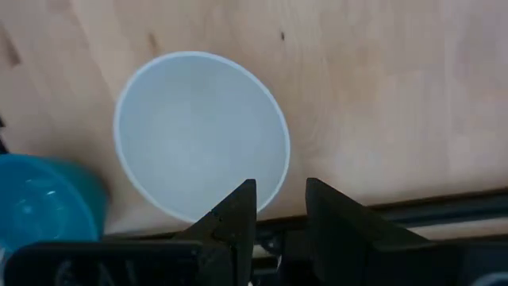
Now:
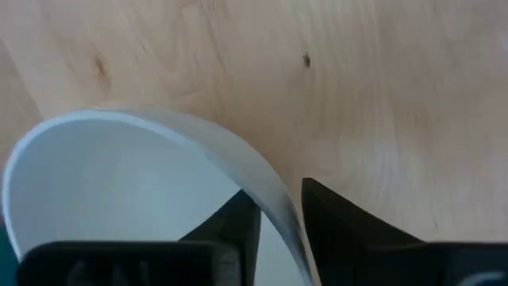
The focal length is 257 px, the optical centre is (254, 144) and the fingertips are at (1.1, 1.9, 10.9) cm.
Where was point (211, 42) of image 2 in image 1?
[228, 22]
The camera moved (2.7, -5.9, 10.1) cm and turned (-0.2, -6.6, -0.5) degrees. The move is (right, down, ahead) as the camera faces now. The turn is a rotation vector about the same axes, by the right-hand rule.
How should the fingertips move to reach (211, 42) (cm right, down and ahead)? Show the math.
In image 1: (228, 22)
Lens distortion: small
Without the rotation = (228, 22) rotated by (0.2, 6.6, 0.5) degrees = (259, 21)
Disparity in x = 259 - 211 = 48 px
Pixels from centre = 259 - 254 = 5 px
Depth = (focal length · move right - pixels from centre · move ahead) / disparity = (257 · 2.7 - 5 · 10.1) / 48 = (693.9 - 50.5) / 48 = 643.4 / 48 = 13.4 cm
Right of the camera = (x - centre x) · depth / focal length = (211 - 254) · 13.4 / 257 = -2.2 cm
Down from the camera = (y - centre y) · depth / focal length = (42 - 144) · 13.4 / 257 = -5.3 cm
Offset = (right, down, depth) - fingertips = (-2.2, -5.3, 13.4) - (1.1, 1.9, 10.9) = (-3.3, -7.2, 2.5) cm
Between the fingers? no
